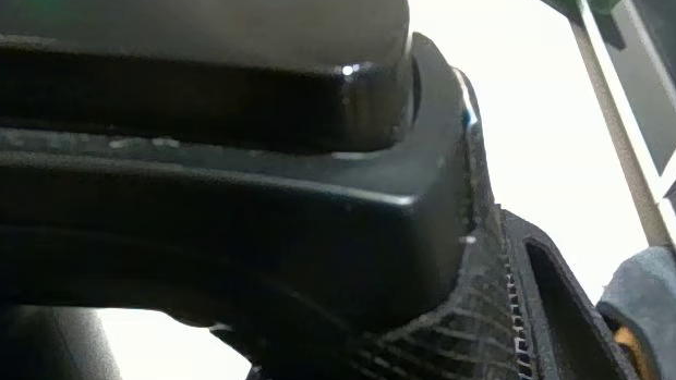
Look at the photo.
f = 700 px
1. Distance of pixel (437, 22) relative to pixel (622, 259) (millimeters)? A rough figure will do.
289
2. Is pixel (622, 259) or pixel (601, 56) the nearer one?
pixel (622, 259)
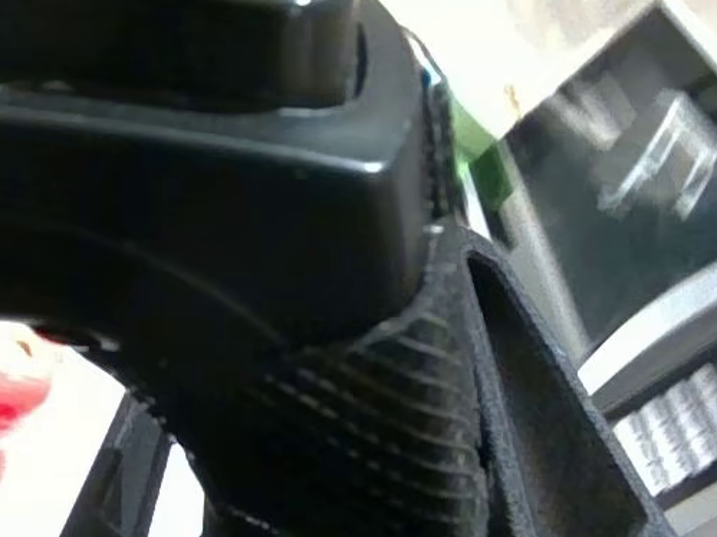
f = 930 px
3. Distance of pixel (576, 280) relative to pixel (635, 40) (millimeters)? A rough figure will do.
256
